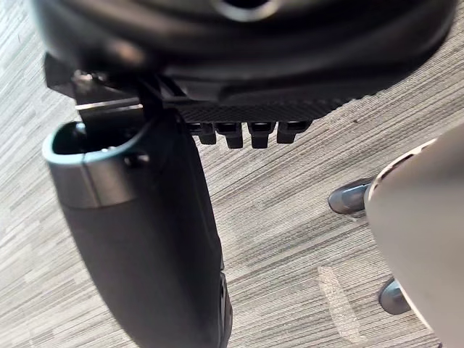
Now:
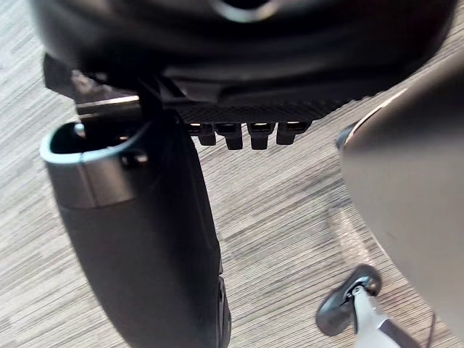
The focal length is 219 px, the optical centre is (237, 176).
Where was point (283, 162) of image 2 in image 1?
[277, 216]
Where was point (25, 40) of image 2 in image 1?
hidden
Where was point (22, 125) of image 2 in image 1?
hidden
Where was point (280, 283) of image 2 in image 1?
[274, 327]
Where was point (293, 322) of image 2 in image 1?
out of view
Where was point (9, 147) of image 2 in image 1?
[44, 182]
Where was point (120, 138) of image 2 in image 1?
on the gripper
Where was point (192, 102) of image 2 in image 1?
on the gripper
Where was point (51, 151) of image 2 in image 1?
on the gripper
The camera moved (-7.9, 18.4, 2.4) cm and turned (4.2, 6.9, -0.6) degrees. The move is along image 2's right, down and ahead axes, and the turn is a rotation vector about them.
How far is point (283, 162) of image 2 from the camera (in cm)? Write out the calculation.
Match in image 1: (277, 216)
Lens distortion: small
With the camera's turn undone = (277, 216) rotated by (-4.2, -6.9, 0.6) degrees = (250, 232)
Shift in y = 232 − 162 = 70 px
Pixels from centre = 232 − 176 = 56 px
Depth = (focal length × move down − pixels from centre × move ahead) / shift = (219 × 18.4 − 56 × 2.4) / 70 = (4029.6 − 134.4) / 70 = 3895.2 / 70 = 55.6 cm
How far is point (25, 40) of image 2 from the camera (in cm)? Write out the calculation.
Match in image 1: hidden, so can't triangulate
Estimated depth ≈ 81.3 cm
